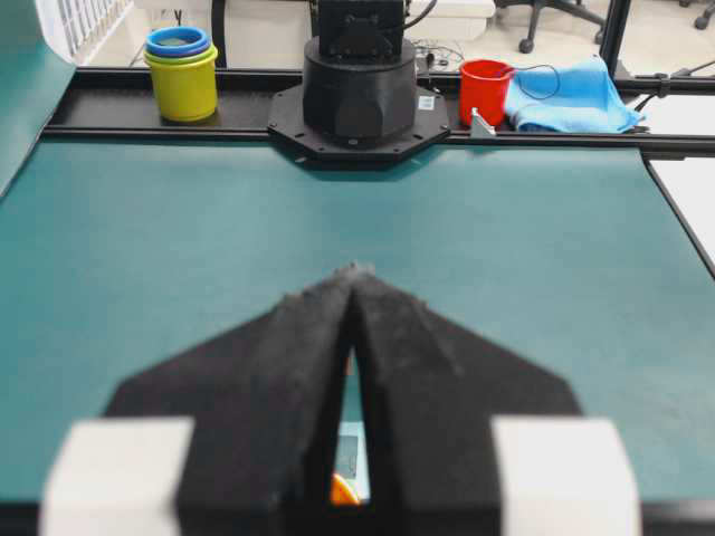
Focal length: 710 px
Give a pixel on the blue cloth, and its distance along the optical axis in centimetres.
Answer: (570, 95), 95.9 cm
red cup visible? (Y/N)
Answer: Y
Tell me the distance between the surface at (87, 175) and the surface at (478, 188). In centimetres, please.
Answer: Roughly 43.3 cm
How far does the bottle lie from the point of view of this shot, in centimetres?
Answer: The camera can't see the bottle from here.
